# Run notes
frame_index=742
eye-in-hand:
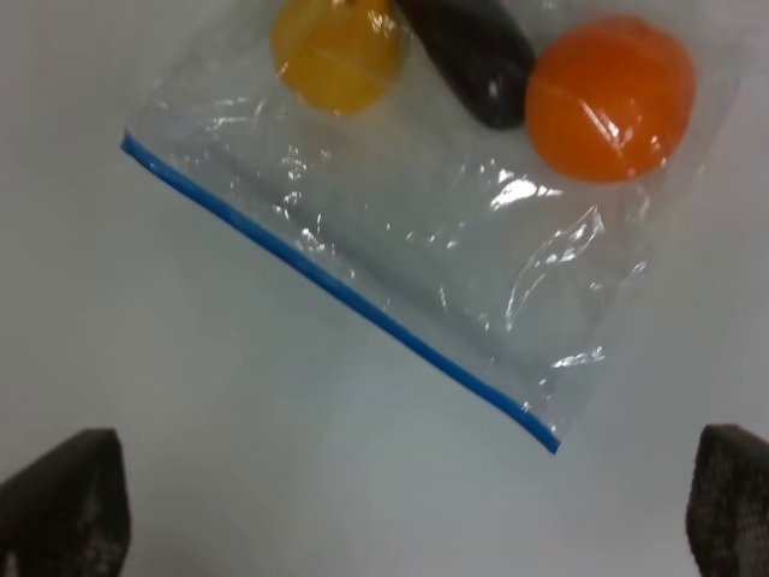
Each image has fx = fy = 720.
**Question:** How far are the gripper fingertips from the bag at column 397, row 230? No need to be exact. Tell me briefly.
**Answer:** I'd put it at 30 cm.

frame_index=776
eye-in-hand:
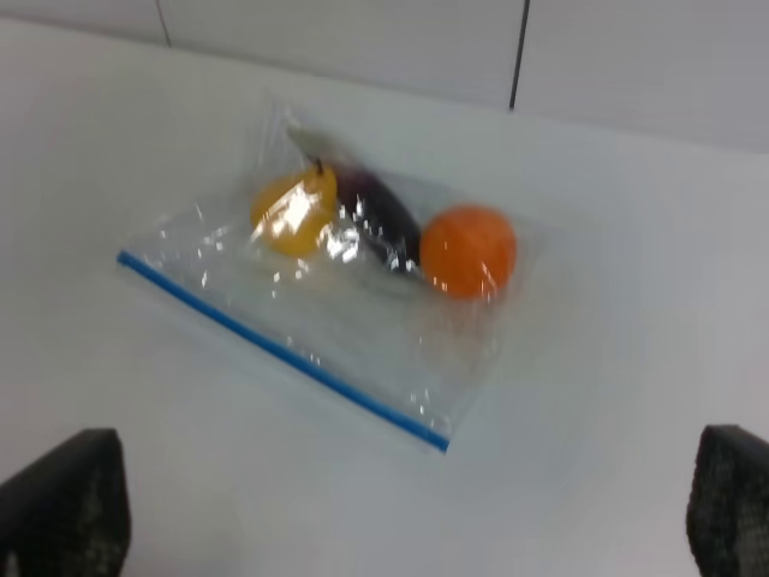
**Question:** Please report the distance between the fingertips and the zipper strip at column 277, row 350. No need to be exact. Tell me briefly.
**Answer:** About 42 cm from the zipper strip at column 277, row 350.

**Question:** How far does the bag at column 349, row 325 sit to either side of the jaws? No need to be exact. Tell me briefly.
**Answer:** 3 cm left, approximately.

